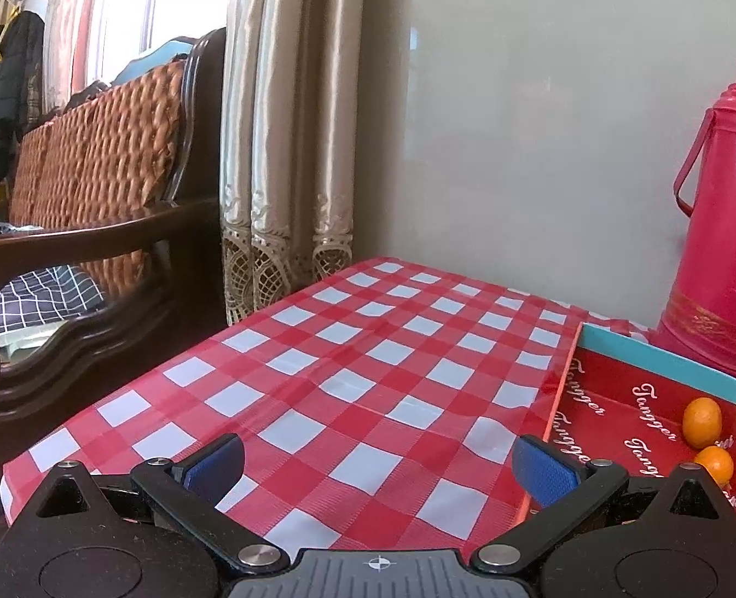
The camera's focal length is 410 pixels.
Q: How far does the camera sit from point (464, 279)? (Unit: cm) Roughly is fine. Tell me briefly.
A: Depth: 54 cm.
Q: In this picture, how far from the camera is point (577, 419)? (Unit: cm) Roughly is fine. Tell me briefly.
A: It's 27 cm away.
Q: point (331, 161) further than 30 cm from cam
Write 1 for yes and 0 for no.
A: 1
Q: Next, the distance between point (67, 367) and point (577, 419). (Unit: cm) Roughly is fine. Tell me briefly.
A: Roughly 67 cm in a straight line.
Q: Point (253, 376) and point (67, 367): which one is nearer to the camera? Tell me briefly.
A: Point (253, 376) sits closer.
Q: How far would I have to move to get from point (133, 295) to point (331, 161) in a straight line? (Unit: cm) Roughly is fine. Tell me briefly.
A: I get 41 cm.
